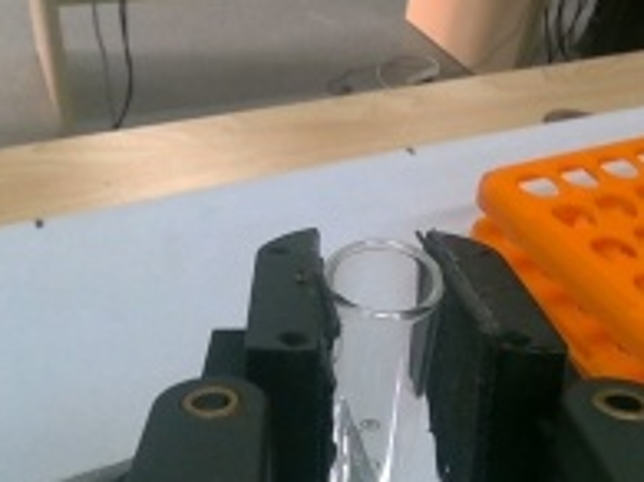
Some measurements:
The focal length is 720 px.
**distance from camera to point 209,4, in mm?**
Around 2335 mm.

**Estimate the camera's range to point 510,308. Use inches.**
The camera is 3.5 in from point 510,308.

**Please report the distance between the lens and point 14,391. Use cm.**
About 25.0 cm.

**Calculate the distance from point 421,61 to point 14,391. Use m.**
roughly 1.994 m

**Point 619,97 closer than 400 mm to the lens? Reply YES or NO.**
NO

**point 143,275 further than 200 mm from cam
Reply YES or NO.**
YES

